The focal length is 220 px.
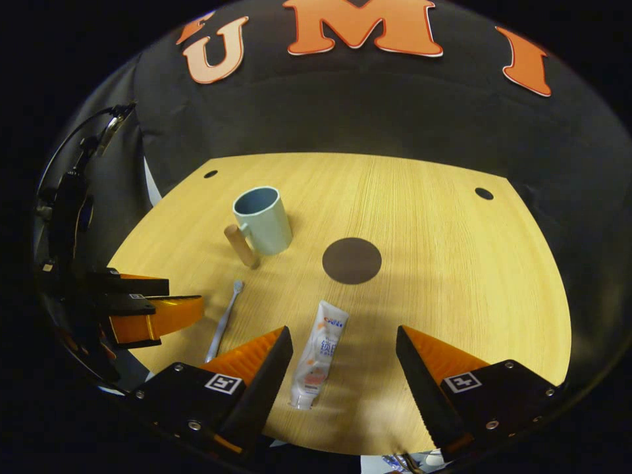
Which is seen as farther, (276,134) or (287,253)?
(276,134)

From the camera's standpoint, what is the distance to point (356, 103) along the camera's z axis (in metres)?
0.440

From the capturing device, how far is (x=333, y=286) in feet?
0.909

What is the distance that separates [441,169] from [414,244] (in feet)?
1.100

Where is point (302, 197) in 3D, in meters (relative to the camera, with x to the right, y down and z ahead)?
(-0.029, -0.091, 0.427)

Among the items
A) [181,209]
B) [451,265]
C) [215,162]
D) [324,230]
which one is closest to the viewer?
[451,265]

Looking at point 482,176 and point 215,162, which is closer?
point 482,176

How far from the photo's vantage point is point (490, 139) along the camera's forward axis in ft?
1.231

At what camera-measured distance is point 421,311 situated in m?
0.230

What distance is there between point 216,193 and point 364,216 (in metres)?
0.382

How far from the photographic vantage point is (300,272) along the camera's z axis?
301mm

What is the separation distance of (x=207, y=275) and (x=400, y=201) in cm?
38.7

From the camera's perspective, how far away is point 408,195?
1.315ft

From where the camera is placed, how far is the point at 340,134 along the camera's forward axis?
528mm

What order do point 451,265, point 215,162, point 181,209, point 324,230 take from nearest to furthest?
point 451,265 < point 324,230 < point 181,209 < point 215,162

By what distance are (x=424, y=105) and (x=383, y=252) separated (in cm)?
45.1

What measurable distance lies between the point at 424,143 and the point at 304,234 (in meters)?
0.443

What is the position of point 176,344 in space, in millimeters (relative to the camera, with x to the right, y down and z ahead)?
(-219, 180, 229)

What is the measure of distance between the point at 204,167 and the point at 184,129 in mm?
216

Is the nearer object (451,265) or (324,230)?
(451,265)

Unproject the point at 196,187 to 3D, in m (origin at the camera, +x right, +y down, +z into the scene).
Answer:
(-0.366, -0.170, 0.553)

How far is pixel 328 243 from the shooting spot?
13.09 inches

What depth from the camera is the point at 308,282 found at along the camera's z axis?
0.944 ft
